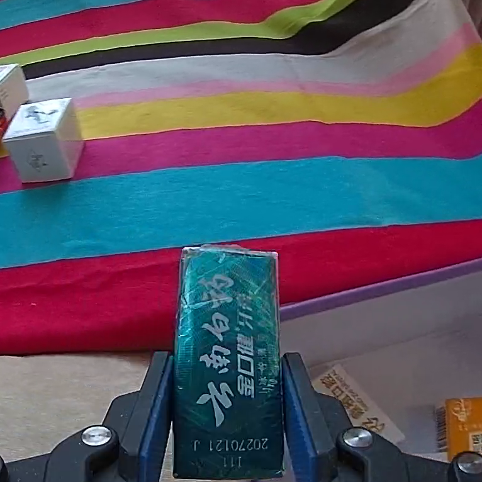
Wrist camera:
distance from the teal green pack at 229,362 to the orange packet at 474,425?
0.239 m

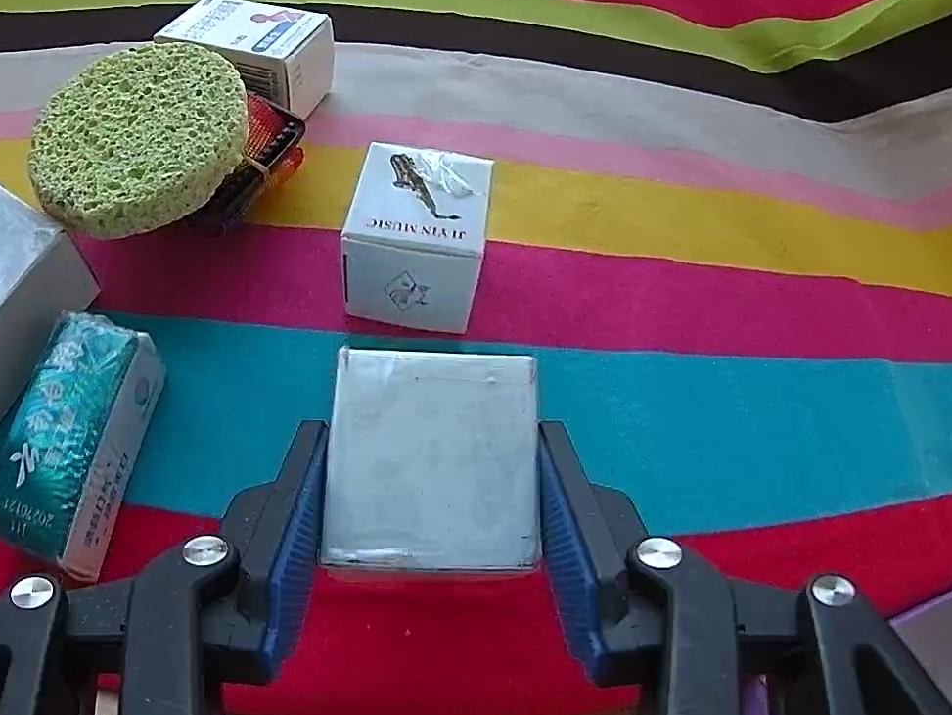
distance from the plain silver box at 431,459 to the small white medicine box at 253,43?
0.180 m

